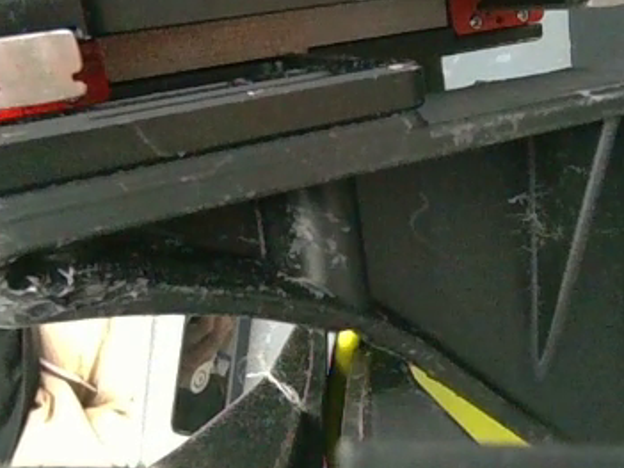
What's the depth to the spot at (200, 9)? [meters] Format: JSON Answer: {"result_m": 0.086}
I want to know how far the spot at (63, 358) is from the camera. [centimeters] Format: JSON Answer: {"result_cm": 90.8}
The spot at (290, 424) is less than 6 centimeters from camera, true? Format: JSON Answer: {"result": false}
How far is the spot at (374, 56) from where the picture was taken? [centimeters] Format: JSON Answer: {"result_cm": 10.5}
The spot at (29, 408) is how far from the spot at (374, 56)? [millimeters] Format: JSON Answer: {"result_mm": 863}
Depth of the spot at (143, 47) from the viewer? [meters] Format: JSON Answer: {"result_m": 0.087}
